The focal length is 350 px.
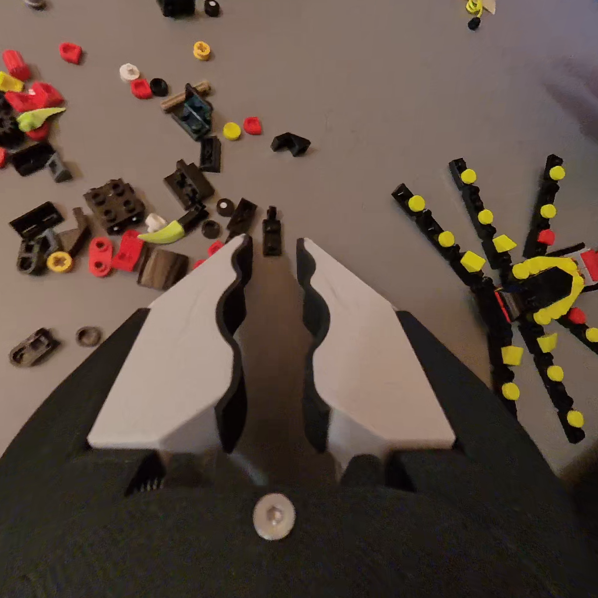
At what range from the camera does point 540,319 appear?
179 mm

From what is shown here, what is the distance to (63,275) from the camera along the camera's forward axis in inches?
5.08

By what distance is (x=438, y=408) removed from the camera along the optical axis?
73 millimetres

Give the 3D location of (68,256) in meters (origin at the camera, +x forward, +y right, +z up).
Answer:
(0.127, -0.087, 0.017)

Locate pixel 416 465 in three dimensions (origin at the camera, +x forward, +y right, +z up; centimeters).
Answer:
(6.4, 2.0, -2.8)

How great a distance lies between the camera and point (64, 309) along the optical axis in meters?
0.128

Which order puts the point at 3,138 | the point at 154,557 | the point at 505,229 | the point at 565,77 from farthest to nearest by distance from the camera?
the point at 565,77 → the point at 505,229 → the point at 3,138 → the point at 154,557

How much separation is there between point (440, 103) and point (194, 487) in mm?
236

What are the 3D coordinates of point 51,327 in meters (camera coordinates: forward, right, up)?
(0.126, -0.092, -0.010)

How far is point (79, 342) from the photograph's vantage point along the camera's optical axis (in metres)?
0.126

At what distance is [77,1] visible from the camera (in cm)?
14.5

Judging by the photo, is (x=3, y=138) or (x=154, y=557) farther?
(x=3, y=138)

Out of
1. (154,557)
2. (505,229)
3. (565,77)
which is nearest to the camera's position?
(154,557)

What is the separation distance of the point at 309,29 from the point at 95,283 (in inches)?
6.91

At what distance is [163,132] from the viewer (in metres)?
0.150

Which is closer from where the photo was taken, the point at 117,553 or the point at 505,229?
the point at 117,553

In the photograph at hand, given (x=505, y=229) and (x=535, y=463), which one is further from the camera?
(x=505, y=229)

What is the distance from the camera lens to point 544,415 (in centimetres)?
19.6

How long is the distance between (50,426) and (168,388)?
0.022m

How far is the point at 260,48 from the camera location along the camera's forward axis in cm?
17.4

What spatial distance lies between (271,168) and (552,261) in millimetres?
152

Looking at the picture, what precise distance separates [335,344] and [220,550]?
1.88 inches

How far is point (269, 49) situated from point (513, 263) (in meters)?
0.179
